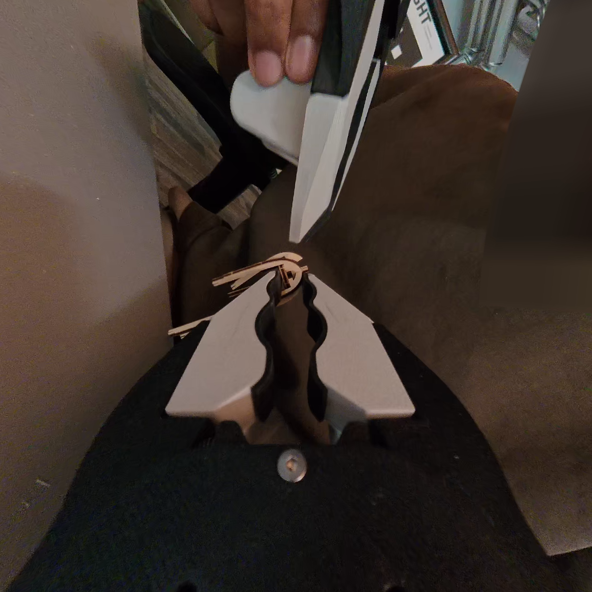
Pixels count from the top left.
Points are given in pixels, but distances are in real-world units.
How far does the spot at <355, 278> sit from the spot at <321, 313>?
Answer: Best guess: 11.2 cm.
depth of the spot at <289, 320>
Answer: 19.4 cm or so.
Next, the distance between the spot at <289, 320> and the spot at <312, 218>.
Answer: About 9.1 cm apart.
